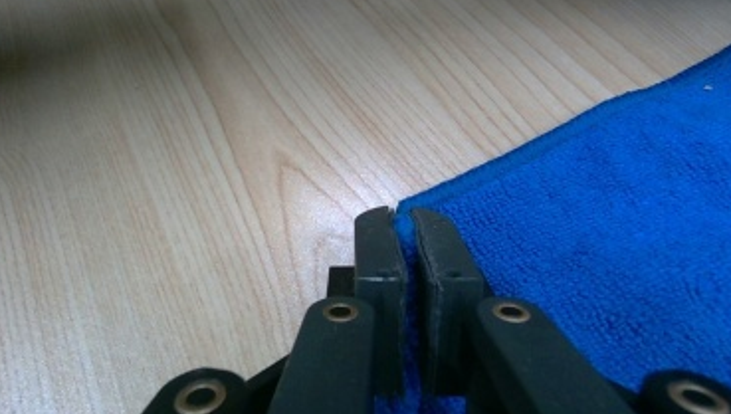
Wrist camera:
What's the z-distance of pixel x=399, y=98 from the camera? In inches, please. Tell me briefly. Pixel x=399, y=98 has a depth from the camera of 5.8 inches.
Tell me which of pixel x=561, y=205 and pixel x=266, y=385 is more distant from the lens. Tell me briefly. As for pixel x=561, y=205 and pixel x=266, y=385, the farther away is pixel x=561, y=205.
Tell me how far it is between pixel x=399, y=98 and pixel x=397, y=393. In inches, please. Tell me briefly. From pixel x=399, y=98 to pixel x=397, y=393 it is 3.9 inches.
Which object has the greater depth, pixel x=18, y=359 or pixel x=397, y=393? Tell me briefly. Between pixel x=18, y=359 and pixel x=397, y=393, the object deeper in the scene is pixel x=18, y=359.
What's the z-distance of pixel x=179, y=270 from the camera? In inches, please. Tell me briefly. In this image, the depth of pixel x=179, y=270 is roughly 4.5 inches.
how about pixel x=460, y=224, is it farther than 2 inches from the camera Yes
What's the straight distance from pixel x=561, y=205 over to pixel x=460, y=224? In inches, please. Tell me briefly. Between pixel x=561, y=205 and pixel x=460, y=224, the distance is 1.0 inches.
